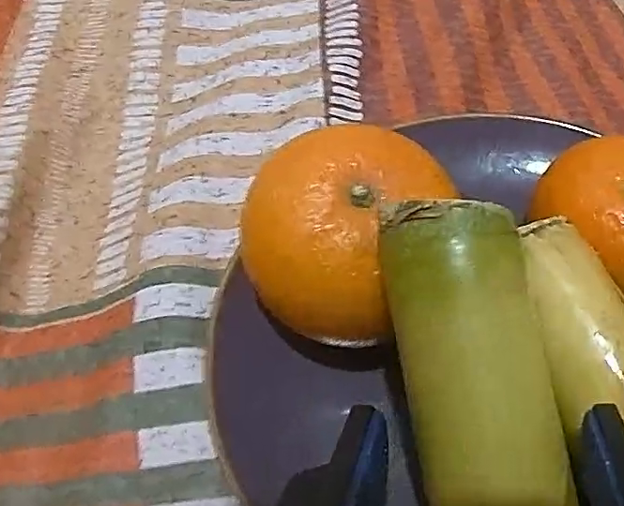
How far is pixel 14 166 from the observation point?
0.728ft

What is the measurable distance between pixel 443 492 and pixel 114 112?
225mm

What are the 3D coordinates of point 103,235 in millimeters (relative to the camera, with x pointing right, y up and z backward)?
(-86, 7, -226)

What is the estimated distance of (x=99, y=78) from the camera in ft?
0.88

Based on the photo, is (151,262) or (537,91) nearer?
(151,262)

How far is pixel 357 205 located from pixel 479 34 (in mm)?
168

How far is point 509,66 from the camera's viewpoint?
26.1 cm

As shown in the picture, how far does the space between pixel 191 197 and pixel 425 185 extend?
0.10 m

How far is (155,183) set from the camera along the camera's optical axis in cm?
23.2

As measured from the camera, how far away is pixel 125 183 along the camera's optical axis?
0.792ft

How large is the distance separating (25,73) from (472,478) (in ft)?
0.86

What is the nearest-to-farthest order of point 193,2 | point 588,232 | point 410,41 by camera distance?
point 588,232 < point 410,41 < point 193,2

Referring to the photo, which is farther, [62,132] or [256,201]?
[62,132]

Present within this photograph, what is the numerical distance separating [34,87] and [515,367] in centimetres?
24.6

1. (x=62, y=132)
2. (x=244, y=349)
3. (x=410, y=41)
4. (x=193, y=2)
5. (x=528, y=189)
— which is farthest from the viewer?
(x=193, y=2)

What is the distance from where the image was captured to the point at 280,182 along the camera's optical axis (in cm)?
15.9

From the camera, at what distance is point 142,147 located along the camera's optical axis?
0.828 feet

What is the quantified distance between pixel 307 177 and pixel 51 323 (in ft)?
0.40

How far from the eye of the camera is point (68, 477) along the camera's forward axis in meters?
0.17

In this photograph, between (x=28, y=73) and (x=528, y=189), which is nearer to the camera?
(x=528, y=189)

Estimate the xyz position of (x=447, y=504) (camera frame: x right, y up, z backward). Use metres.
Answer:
(0.027, -0.054, -0.114)

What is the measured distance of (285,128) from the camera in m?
0.24

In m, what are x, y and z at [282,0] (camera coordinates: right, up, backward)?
(-0.023, 0.135, -0.293)
